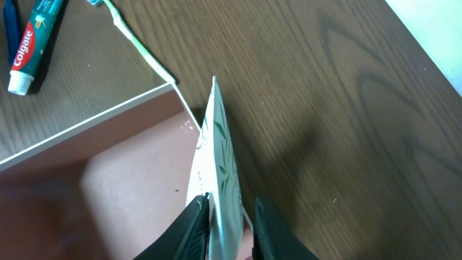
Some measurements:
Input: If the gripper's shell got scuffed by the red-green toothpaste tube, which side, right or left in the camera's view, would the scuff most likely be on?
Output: left
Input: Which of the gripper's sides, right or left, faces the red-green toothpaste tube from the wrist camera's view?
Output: left
